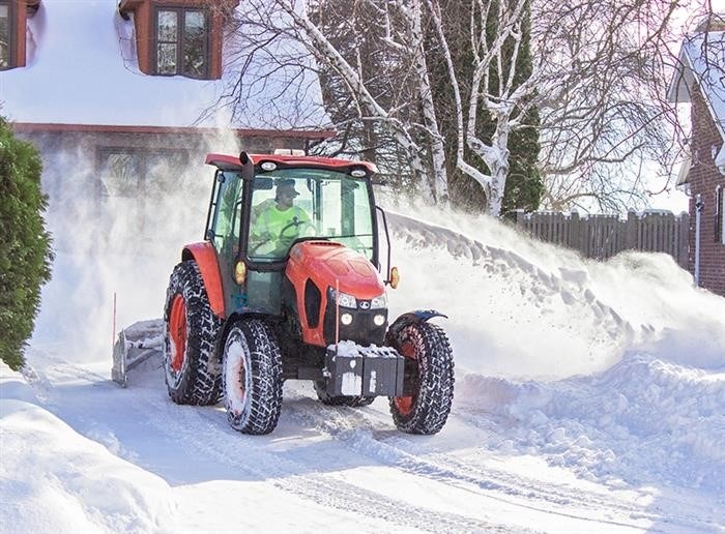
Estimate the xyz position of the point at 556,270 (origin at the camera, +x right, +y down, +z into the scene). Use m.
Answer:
(2.16, 0.04, 11.99)

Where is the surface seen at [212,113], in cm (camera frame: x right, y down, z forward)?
(-282, -290, 2030)

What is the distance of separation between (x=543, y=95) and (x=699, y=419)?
10266 millimetres

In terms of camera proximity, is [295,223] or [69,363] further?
[69,363]

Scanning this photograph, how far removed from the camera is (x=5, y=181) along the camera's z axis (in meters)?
8.47

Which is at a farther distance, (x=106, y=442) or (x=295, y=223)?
(x=295, y=223)

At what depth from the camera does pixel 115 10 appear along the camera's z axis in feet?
72.6

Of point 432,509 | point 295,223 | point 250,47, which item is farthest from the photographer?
point 250,47

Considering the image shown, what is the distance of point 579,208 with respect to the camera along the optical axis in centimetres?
3378

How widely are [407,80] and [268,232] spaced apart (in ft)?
35.7

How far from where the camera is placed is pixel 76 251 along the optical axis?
1670 centimetres

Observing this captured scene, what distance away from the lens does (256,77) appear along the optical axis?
20.4 meters

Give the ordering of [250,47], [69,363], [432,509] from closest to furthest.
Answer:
[432,509] → [69,363] → [250,47]

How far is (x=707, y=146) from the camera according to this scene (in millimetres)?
21141

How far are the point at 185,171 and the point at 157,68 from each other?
2247 millimetres

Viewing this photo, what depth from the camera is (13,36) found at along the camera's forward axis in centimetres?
2059

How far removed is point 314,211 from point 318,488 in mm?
3025

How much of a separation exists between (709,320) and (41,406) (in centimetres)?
771

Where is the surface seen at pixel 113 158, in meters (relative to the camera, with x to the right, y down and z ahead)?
(-4.85, -2.11, 20.98)

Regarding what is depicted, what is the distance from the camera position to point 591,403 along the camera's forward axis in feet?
28.0

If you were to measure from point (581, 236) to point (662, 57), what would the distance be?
12.2 meters

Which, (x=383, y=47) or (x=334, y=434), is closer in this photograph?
(x=334, y=434)

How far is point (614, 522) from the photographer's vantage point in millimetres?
5887
